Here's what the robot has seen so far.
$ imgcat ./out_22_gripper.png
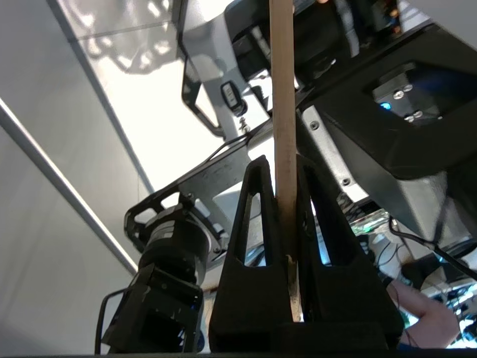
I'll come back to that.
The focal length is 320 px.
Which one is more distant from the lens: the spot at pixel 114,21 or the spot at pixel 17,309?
The spot at pixel 114,21
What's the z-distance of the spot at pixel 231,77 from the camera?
66 centimetres
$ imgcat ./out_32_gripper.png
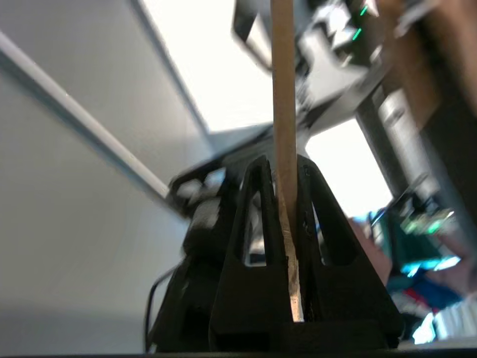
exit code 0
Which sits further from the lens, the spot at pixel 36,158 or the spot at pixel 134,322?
The spot at pixel 134,322
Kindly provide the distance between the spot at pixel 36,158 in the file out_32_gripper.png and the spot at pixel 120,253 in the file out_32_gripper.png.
18 centimetres
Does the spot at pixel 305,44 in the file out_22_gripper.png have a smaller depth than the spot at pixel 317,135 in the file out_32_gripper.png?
Nope
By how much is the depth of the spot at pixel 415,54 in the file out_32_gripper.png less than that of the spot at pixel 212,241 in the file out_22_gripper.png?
18 centimetres
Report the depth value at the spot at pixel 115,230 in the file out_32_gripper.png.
48 centimetres
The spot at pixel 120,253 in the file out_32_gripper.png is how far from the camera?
48 centimetres
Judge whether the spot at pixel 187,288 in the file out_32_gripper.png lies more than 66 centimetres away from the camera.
Nope
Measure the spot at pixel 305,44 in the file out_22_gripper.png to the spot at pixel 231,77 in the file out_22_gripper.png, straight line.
18 centimetres
